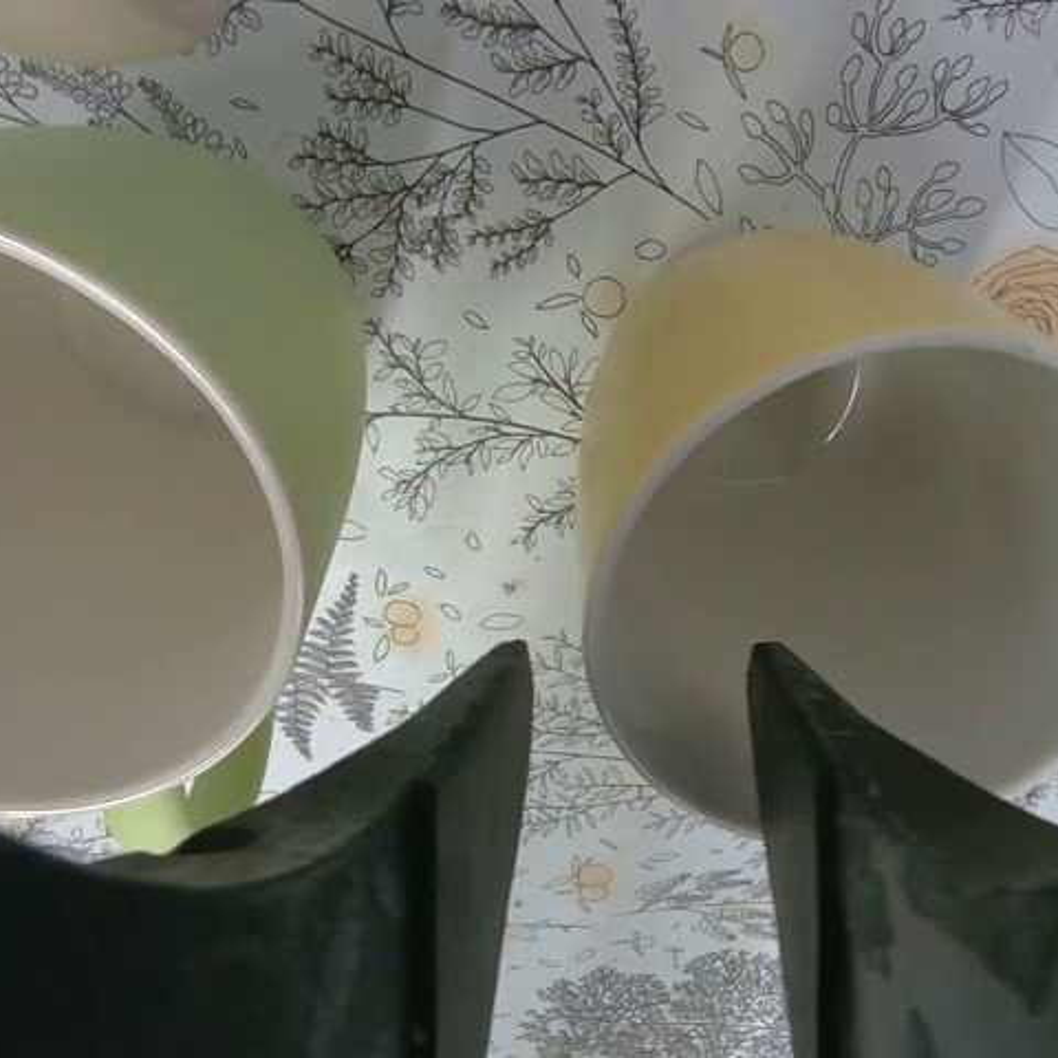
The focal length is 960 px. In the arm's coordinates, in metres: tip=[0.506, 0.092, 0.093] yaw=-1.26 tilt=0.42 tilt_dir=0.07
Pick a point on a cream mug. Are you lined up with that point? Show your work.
Cream mug: pixel (34, 342)
Where the gripper would land: (638, 657)
Gap right in the image ≈ -0.110 m
Gap up in the image ≈ 0.036 m
Image right, in the arm's axes = (cos(yaw), sin(yaw)) = (cos(-1.26), sin(-1.26)) = (0.306, -0.952)
Image up, in the arm's axes = (-sin(yaw), cos(yaw)) = (0.952, 0.306)
Move = gap right × image right + gap up × image up = -0.110 × (0.306, -0.952) + 0.036 × (0.952, 0.306) = (0.001, 0.116) m
Target = tip + move = (0.506, 0.092) + (0.001, 0.116) = (0.507, 0.208) m
Length of the move = √(0.001² + 0.116²) = 0.116 m
Lined up (within 0.02 m)? 0.116 ≥ 0.02, so no
